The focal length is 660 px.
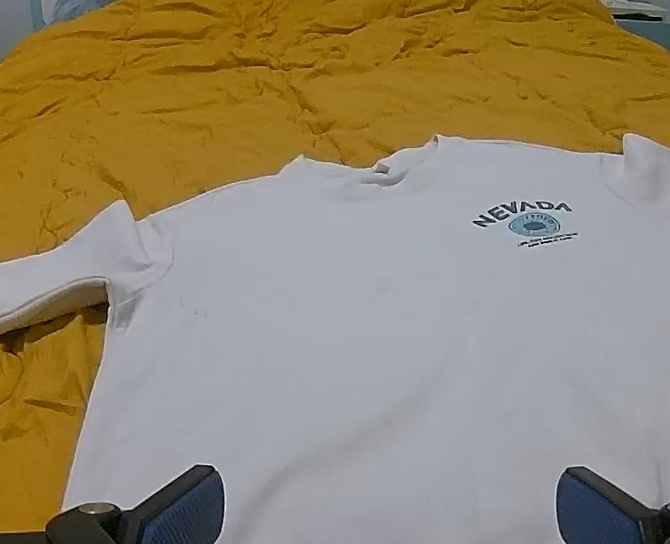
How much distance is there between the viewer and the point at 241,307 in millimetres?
504

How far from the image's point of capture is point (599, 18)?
1469mm

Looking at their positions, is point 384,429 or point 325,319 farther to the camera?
point 325,319

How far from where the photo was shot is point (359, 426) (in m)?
0.356

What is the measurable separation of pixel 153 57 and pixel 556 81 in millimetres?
859

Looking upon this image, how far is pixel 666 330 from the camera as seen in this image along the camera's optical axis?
1.342ft

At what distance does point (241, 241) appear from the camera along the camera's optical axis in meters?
0.604

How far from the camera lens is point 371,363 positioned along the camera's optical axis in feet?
1.343

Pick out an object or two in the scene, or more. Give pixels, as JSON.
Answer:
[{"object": "mustard quilt", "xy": [297, 64]}]

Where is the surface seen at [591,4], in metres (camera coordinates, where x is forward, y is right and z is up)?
(1.515, 0.645, 0.700)

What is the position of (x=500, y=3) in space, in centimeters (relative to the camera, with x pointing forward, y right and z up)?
(150.2, 39.5, 66.7)

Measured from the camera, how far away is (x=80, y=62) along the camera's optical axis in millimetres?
1324

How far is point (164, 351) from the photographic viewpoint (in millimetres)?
447

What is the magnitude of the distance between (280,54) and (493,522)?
3.889 feet

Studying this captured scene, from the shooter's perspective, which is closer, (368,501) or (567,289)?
(368,501)

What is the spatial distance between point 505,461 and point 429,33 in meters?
1.195

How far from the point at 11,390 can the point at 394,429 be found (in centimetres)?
28.8

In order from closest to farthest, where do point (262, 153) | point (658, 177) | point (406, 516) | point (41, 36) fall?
point (406, 516)
point (658, 177)
point (262, 153)
point (41, 36)
